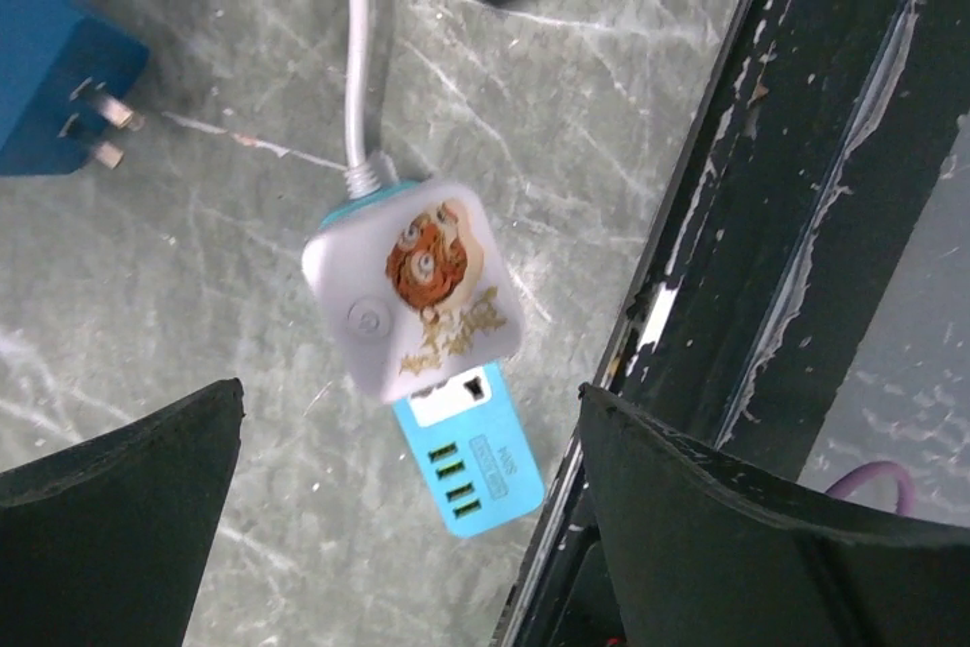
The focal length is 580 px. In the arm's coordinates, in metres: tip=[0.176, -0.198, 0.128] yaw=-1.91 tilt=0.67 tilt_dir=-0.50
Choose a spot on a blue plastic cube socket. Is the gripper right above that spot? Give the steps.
Blue plastic cube socket: at (470, 450)
Going straight down, the gripper lands at: (401, 363)
Gap right in the image: about 0.034 m
Gap up in the image: about -0.061 m
Image right, in the arm's axes = (cos(yaw), sin(yaw)) = (cos(-1.91), sin(-1.91)) = (-0.333, -0.943)
Image up, in the arm's axes = (-sin(yaw), cos(yaw)) = (0.943, -0.333)
Move = gap right * image right + gap up * image up = 0.034 * (-0.333, -0.943) + (-0.061) * (0.943, -0.333) = (-0.069, -0.012) m
New position = tip + move = (0.176, -0.198) + (-0.069, -0.012) = (0.107, -0.210) m
Length of the move = sqrt((-0.069)^2 + (-0.012)^2) = 0.070 m
Lined up (within 0.02 m)? 0.070 >= 0.02, so no
